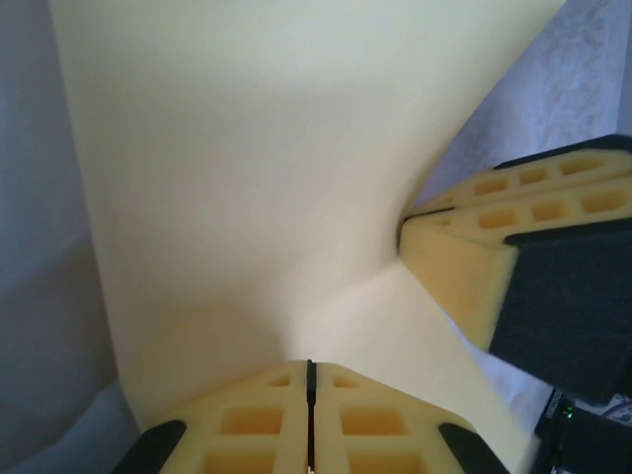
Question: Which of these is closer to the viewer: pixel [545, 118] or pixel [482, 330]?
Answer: pixel [482, 330]

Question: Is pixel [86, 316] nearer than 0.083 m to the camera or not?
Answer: yes

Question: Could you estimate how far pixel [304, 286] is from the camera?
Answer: 0.098 m

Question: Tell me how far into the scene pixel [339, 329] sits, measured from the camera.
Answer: 0.111 m

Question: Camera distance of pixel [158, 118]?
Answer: 0.066 m

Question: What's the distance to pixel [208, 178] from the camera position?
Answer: 0.074 m

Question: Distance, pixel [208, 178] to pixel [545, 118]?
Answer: 0.239 m

